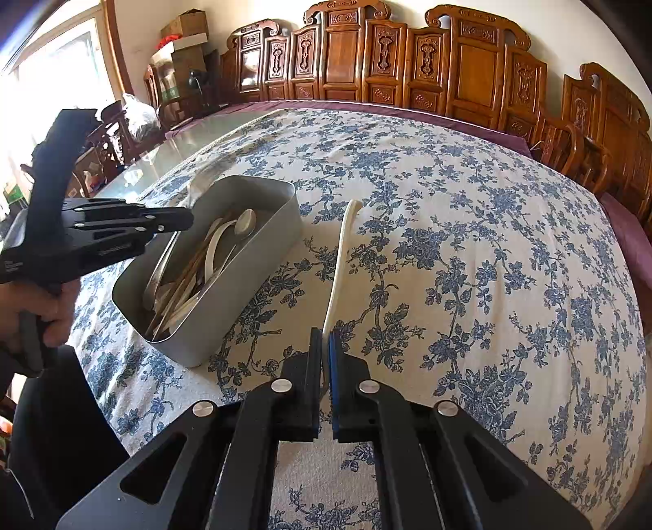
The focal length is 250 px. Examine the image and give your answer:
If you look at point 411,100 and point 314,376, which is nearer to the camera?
point 314,376

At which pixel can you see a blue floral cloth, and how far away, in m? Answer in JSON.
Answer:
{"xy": [469, 245], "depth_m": 0.252}

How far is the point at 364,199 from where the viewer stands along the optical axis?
316mm

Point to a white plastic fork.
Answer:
[340,261]

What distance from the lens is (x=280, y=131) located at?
0.524 meters

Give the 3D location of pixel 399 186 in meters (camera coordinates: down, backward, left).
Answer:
(-0.124, -0.327, -0.106)

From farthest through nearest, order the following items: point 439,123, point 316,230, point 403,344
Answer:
point 439,123 > point 316,230 > point 403,344

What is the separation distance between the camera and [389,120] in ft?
1.746

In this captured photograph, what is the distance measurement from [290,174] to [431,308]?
11.59 inches

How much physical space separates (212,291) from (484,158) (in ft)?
1.711

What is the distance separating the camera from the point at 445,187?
326mm

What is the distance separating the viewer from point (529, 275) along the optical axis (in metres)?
0.216

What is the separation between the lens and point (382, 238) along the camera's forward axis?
0.268 meters

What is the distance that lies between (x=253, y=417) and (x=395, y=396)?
46 millimetres

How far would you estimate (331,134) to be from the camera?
0.483m

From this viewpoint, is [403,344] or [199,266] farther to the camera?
[199,266]

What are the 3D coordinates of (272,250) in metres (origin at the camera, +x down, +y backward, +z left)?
(-0.023, -0.235, 0.050)

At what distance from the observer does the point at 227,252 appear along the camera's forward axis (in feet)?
0.884

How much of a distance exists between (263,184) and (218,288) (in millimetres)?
152
